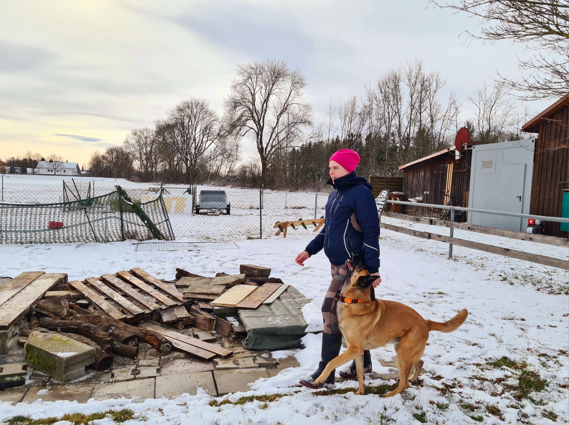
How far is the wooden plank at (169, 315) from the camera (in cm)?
458.2
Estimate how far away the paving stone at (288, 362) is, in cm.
378.7
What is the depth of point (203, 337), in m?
4.293
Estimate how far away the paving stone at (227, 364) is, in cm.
366.4
